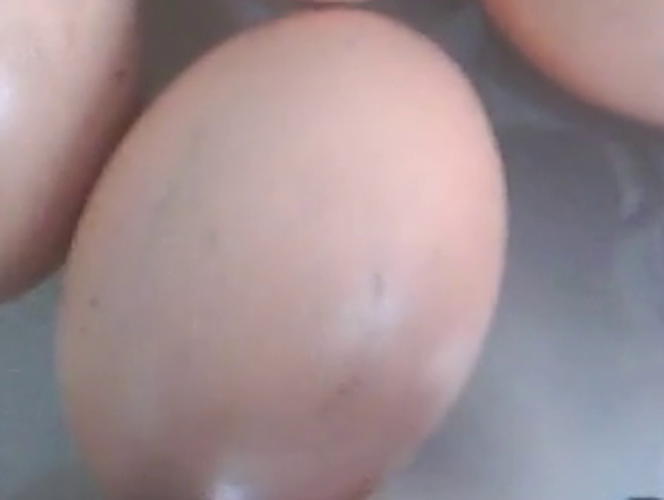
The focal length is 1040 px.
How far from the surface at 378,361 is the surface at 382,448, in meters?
Approx. 0.009 meters.
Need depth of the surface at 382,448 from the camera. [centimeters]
Approx. 9.5 centimeters.
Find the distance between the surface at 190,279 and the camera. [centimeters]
Approx. 9.1 centimeters.
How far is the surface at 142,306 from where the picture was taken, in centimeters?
Approx. 9.3 centimeters.
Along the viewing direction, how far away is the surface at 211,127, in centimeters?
Approx. 9.6 centimeters.
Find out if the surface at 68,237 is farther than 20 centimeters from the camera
No.
